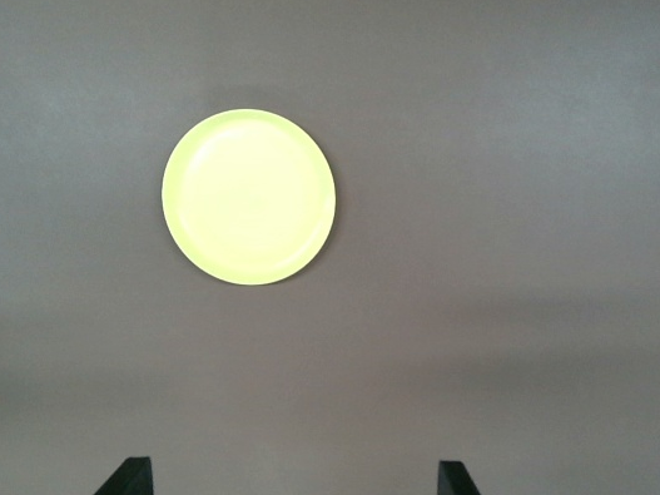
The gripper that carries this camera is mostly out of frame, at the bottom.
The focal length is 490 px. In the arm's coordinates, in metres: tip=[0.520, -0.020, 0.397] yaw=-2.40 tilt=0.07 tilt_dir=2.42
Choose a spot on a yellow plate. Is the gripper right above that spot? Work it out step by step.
Yellow plate: pixel (249, 197)
Where the gripper would land: (316, 282)
Gap right in the picture ≈ -0.071 m
Gap up in the picture ≈ 0.097 m
Picture right, in the arm's axes = (cos(yaw), sin(yaw)) = (cos(-2.40), sin(-2.40)) = (-0.737, -0.675)
Picture up, in the arm's axes = (-sin(yaw), cos(yaw)) = (0.675, -0.737)
Move = gap right × picture right + gap up × picture up = -0.071 × (-0.737, -0.675) + 0.097 × (0.675, -0.737) = (0.118, -0.024) m
New position = tip + move = (0.520, -0.020) + (0.118, -0.024) = (0.638, -0.044) m
Length of the move = √(0.118² + (-0.024)²) = 0.120 m
Lined up (within 0.02 m)? 0.120 ≥ 0.02, so no
